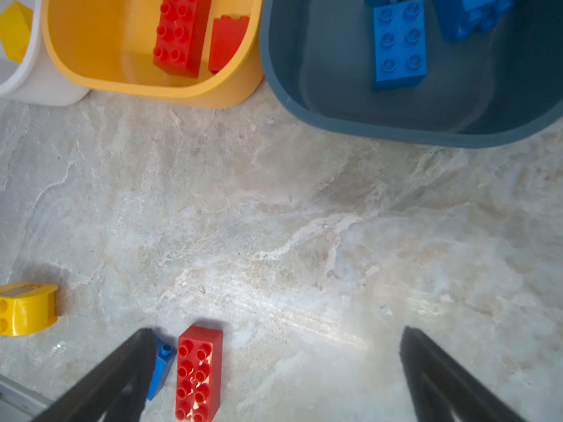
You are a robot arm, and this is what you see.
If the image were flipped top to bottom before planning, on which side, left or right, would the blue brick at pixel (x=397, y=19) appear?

Right.

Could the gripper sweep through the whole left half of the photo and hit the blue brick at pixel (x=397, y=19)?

No.

